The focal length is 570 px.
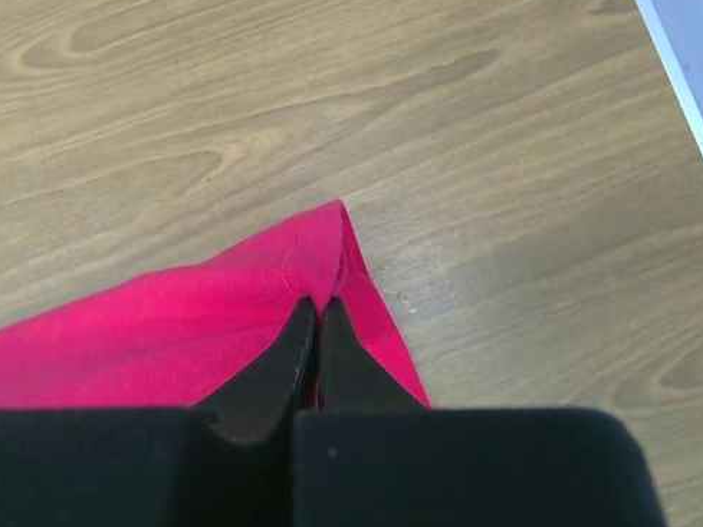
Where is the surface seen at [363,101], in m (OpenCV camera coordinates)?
(0.005, -0.074, 0.255)

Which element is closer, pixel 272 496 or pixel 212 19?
pixel 272 496

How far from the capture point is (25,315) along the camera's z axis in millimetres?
245

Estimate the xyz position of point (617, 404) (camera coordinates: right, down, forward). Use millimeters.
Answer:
(113, 60, 245)

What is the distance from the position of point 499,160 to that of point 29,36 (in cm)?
22.5

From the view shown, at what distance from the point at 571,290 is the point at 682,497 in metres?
0.097

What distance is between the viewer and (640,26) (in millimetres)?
260

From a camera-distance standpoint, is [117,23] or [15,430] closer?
[15,430]

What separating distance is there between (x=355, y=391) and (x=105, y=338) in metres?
0.193

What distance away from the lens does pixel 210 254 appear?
24.8cm

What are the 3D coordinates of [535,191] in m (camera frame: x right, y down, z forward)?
(0.082, -0.032, 0.253)

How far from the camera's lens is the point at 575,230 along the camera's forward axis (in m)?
0.251

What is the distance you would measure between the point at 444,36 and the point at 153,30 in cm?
13.6

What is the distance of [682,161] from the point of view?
10.03 inches

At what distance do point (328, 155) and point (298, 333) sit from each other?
0.149 metres

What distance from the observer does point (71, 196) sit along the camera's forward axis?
0.820ft

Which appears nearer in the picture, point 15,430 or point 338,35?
point 15,430

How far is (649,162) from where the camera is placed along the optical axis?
0.835 ft

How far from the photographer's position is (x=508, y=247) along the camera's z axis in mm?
250

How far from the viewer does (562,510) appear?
0.101 ft
